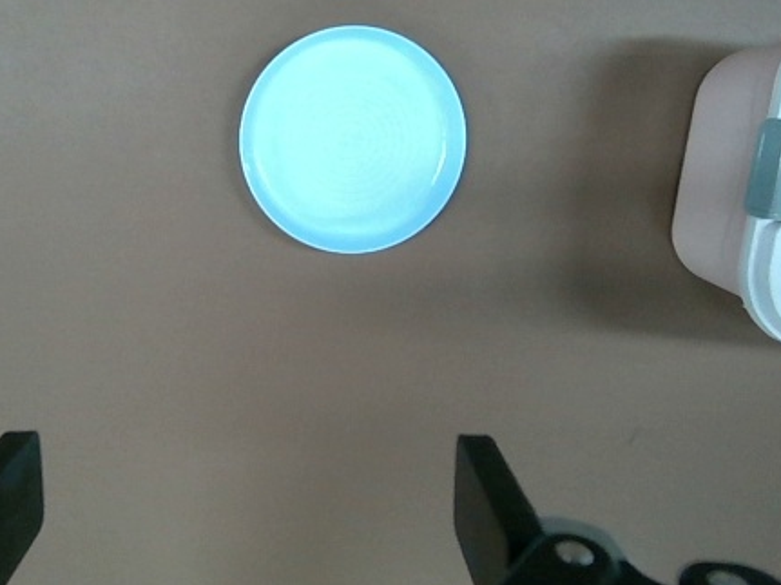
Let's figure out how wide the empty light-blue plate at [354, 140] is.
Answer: 0.188 metres.
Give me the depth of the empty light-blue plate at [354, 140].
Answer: 0.590 metres.
